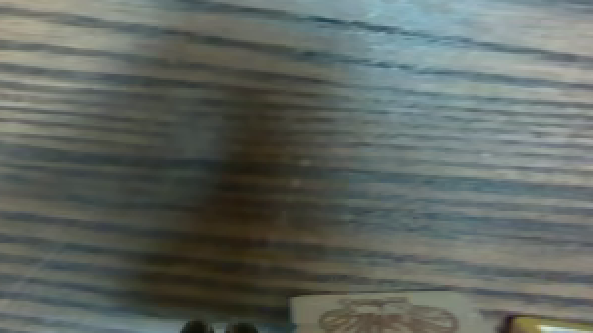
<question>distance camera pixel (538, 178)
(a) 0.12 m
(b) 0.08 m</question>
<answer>a</answer>
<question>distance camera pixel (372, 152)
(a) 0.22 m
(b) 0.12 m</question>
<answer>b</answer>
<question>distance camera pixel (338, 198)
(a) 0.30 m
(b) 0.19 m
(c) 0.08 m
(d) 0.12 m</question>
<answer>d</answer>
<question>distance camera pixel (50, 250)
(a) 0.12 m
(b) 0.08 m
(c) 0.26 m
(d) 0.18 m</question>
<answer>a</answer>
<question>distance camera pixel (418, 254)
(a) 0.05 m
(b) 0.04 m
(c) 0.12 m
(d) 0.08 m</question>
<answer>c</answer>
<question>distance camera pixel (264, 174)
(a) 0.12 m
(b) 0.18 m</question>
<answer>a</answer>
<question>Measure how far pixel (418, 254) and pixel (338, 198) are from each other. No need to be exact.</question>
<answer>0.02 m.</answer>
